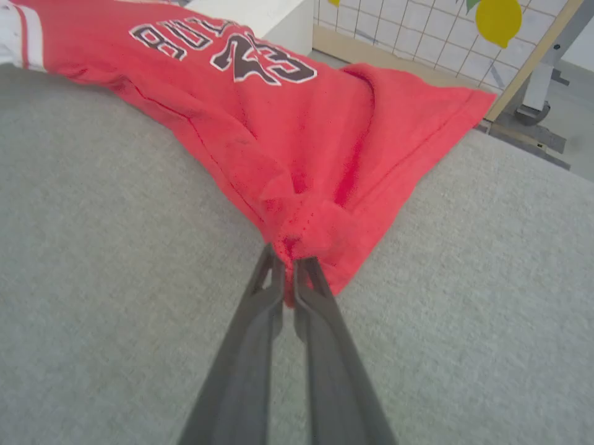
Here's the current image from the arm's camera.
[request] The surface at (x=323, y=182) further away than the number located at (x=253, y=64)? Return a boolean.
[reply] false
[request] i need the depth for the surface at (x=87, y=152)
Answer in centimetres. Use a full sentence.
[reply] The surface at (x=87, y=152) has a depth from the camera of 20.0 centimetres.
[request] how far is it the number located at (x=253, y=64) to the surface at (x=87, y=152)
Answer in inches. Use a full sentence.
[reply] The Euclidean distance from the number located at (x=253, y=64) to the surface at (x=87, y=152) measures 5.3 inches.
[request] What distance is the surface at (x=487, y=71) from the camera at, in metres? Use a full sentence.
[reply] The distance from the camera to the surface at (x=487, y=71) is 0.634 metres.
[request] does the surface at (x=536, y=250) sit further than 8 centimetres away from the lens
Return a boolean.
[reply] true
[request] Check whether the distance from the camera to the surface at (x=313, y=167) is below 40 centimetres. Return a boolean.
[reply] true
